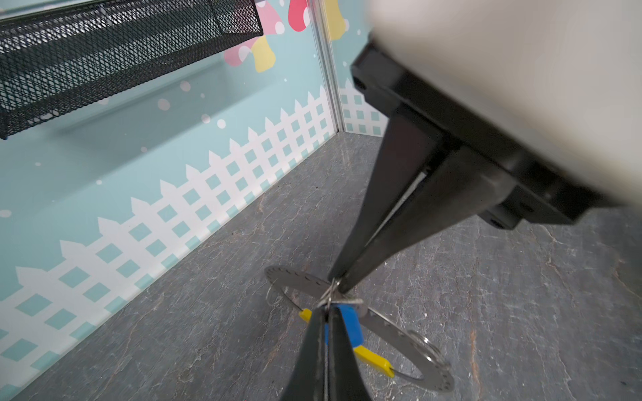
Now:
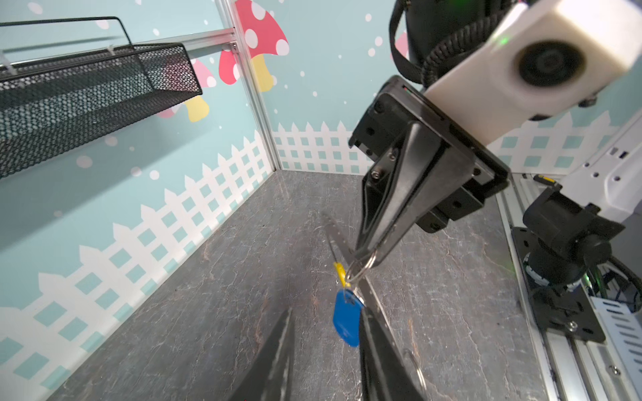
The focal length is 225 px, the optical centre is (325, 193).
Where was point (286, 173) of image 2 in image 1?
[348, 136]
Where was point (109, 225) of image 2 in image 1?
[182, 166]
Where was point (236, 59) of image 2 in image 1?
[308, 2]
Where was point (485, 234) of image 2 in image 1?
[622, 248]
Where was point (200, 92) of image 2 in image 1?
[260, 33]
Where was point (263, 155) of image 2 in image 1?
[327, 114]
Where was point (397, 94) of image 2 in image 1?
moved
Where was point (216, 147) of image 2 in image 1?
[279, 101]
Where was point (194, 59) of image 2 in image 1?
[263, 2]
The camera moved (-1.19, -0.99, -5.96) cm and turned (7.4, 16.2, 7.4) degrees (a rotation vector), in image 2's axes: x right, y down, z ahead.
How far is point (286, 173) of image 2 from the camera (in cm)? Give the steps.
Same point in image 1: (348, 136)
Lens distortion: small
Without the rotation = (348, 136) rotated by (-7.4, -16.2, -7.4) degrees = (278, 167)
Disparity in x = 278 - 286 = -8 px, too small to triangulate
Depth by eye ≈ 84.6 cm
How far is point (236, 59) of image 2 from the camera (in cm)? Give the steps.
Same point in image 1: (308, 2)
Lens distortion: small, but non-square pixels can throw off triangulation
Depth by eye ≈ 71.2 cm
